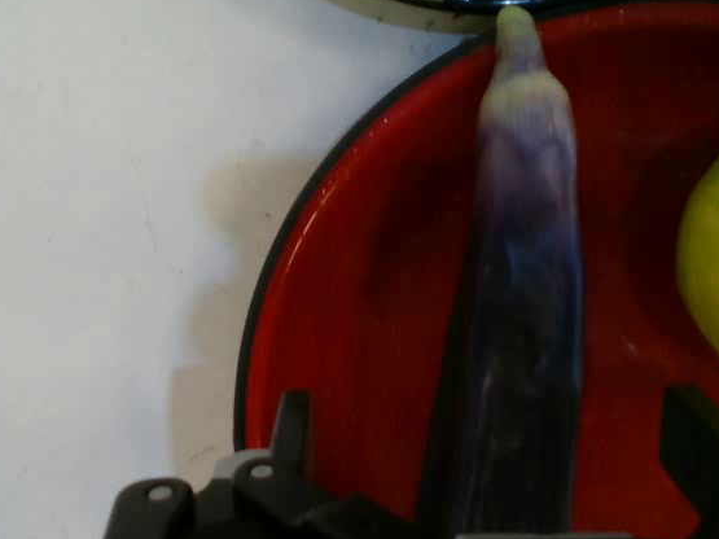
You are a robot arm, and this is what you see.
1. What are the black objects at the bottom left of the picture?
They are parts of the gripper.
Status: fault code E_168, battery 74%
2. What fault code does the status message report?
The status message reports fault code E_168.
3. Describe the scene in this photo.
A long, dark purple eggplant lies in a red dish with a black rim on a white surface. Part of a rounded yellow-green object is also in the dish. Black gripper parts show along the bottom and at the lower right.
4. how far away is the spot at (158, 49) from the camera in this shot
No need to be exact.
From the viewpoint of this photo, the spot at (158, 49) is 27 centimetres away.
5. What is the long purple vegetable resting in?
A red dish with a black rim
